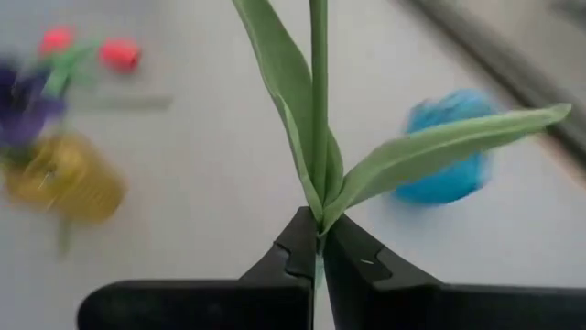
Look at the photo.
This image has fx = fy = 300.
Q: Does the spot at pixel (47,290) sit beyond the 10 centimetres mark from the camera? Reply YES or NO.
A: YES.
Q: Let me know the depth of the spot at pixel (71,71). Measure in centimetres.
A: Around 39.3 centimetres.
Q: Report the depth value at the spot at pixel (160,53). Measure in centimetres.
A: Around 40.9 centimetres.
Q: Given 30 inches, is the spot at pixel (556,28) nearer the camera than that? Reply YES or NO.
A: YES.
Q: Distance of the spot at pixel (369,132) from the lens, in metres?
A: Around 0.353 metres.
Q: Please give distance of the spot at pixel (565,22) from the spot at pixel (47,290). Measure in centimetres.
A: Around 73.1 centimetres.
